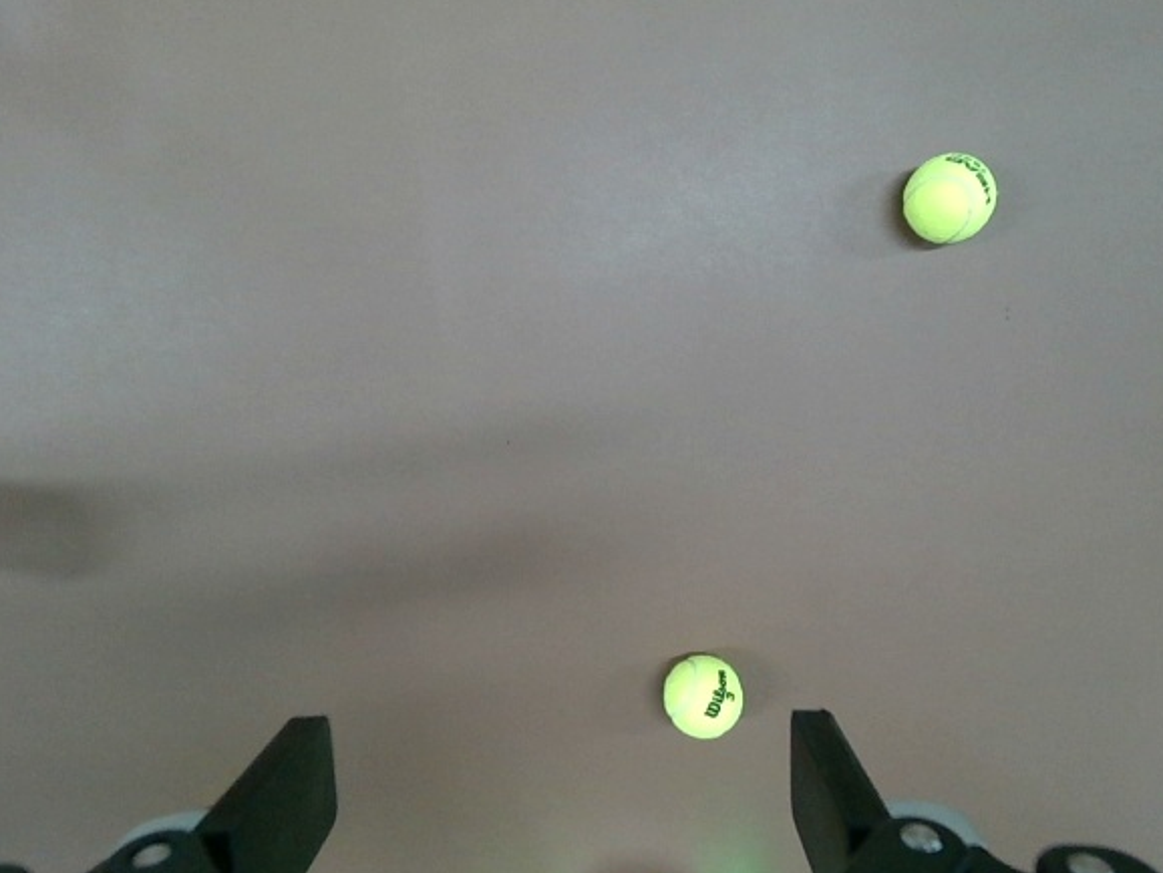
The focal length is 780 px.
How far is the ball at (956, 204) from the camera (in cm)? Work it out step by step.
Real size ≈ 6.5 cm
Edge pixels: (919, 167), (980, 228)
Size in pixels = √((980 − 919)² + (228 − 167)²) = 86 px
Depth = focal length × real size / size in pixels = 780 × 6.5 / 86 = 59.0 cm
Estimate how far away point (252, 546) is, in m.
0.68
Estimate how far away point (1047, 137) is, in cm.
62.0
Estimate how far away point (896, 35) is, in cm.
60.4
